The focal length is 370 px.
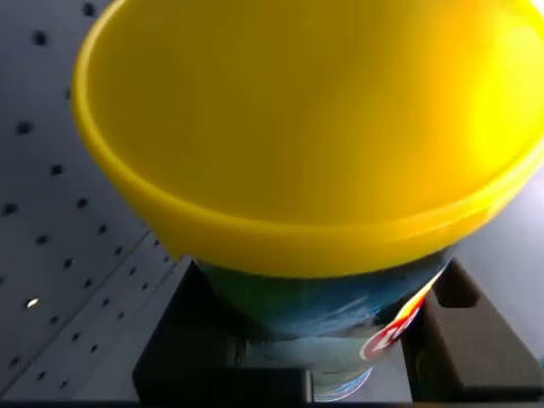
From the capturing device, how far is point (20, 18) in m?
0.16

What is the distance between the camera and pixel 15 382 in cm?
20.6

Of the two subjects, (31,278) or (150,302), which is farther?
(150,302)

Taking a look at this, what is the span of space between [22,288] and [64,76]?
0.359 ft

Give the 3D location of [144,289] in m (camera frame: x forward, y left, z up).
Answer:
(0.273, 0.094, -0.064)

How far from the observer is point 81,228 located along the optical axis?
0.696ft

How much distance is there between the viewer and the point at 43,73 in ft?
0.56

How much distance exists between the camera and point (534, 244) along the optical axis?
0.27m

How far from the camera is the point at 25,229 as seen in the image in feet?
0.61

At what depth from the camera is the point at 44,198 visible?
0.19 meters

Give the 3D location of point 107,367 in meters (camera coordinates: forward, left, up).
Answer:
(0.252, 0.112, -0.112)

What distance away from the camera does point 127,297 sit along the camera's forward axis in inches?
10.21

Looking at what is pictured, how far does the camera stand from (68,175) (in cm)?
19.6

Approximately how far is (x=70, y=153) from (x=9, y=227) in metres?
0.04

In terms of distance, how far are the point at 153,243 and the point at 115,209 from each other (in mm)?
48

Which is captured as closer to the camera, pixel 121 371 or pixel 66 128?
pixel 66 128

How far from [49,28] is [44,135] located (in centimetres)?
4.8

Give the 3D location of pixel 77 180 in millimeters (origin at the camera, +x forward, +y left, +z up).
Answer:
(201, 104, 12)

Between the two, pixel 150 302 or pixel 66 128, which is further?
pixel 150 302

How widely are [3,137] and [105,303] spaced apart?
0.413ft
